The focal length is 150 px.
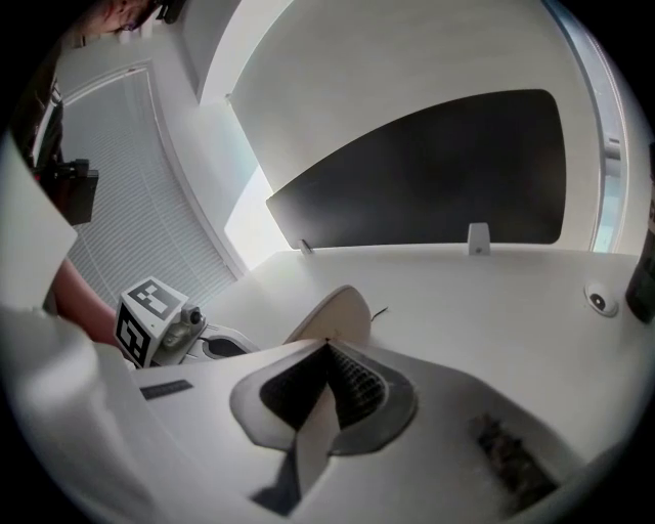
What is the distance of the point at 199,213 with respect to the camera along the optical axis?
0.607 m

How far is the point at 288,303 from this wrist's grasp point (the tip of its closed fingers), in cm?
27.6

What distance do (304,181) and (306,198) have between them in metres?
0.049

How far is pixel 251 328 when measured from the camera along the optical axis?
33.5cm

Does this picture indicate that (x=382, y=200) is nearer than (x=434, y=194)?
No

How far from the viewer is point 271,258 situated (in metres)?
0.788

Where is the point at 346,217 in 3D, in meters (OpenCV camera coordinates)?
(0.045, -0.111, 0.388)

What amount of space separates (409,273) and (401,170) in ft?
0.624

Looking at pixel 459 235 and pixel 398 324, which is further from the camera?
pixel 459 235

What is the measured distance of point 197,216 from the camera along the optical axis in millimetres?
603

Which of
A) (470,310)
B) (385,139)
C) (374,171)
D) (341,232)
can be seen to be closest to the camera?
(470,310)

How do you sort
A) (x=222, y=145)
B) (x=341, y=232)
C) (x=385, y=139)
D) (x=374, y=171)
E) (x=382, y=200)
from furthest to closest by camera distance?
(x=222, y=145) → (x=341, y=232) → (x=382, y=200) → (x=374, y=171) → (x=385, y=139)

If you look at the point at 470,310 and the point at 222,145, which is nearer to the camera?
the point at 470,310

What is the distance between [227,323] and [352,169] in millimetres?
531

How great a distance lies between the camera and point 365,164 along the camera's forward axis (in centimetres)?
27.3

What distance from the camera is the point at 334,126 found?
41.9 cm

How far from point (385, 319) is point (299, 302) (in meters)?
0.202

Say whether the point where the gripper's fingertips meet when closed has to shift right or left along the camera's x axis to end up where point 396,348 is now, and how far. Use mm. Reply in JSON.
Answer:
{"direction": "right", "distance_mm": 91}

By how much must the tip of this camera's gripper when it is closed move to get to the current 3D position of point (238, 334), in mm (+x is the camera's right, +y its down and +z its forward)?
(-122, 53, 85)

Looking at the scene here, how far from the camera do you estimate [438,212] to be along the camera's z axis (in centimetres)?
24.1

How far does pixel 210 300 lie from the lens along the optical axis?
2.174ft

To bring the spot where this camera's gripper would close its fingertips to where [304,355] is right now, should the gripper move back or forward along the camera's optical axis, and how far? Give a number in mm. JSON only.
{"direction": "back", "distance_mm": 21}

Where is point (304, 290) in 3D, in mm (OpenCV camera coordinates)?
(-62, 74, 383)

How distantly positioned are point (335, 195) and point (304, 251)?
11.26 inches

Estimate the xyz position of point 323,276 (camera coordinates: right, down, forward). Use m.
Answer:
(-0.013, 0.042, 0.397)

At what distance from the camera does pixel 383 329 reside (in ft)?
0.659

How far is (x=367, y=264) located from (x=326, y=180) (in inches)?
8.93
